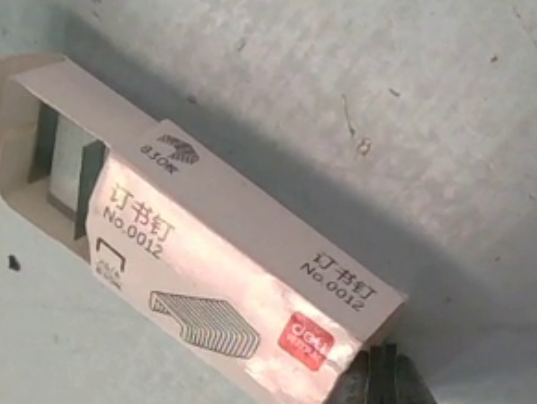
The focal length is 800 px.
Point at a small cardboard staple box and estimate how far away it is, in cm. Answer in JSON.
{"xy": [195, 247], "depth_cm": 13.4}
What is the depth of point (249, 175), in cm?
14.5
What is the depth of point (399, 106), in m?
0.128
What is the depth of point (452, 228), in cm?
13.4
